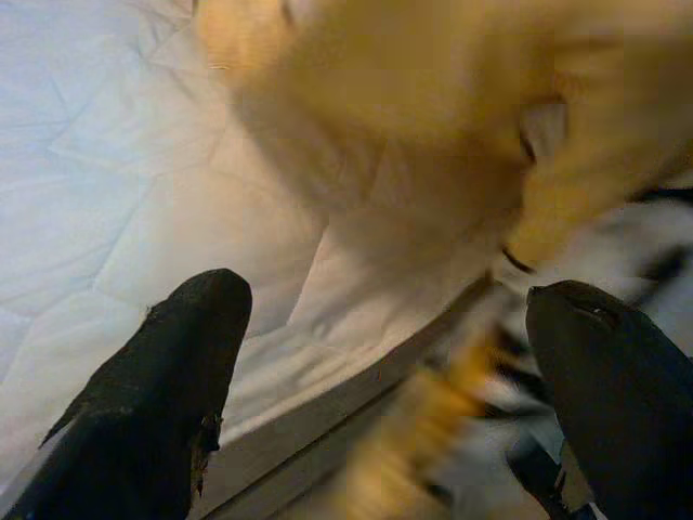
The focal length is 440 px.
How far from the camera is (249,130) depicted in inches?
12.87

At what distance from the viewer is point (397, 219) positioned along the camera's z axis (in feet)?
1.110

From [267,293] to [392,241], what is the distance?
0.332 ft

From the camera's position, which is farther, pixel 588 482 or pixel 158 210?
pixel 158 210

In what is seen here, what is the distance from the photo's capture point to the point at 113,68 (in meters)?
0.363

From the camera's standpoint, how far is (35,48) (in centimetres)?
38.0

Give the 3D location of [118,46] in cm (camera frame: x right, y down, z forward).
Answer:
(-20.1, -18.5, 38.1)

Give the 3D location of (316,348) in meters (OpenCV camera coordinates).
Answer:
(-0.025, 0.065, 0.327)

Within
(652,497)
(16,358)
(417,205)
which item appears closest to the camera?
(652,497)

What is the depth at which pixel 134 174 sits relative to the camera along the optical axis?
303mm

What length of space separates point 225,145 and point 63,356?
0.171 meters

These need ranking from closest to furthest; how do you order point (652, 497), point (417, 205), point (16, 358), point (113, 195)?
1. point (652, 497)
2. point (16, 358)
3. point (113, 195)
4. point (417, 205)

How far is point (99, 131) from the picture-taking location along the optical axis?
32.4 cm

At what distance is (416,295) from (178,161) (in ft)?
0.658

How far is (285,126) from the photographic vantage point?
0.329 meters

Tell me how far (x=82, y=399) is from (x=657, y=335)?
0.297 ft

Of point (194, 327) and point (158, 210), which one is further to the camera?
point (158, 210)

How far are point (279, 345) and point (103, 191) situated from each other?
158 millimetres

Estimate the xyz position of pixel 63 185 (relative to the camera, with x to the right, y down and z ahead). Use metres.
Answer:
(-0.194, -0.050, 0.297)

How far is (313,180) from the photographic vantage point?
0.319m

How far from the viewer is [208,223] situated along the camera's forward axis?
0.960ft

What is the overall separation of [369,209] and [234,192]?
9.8cm
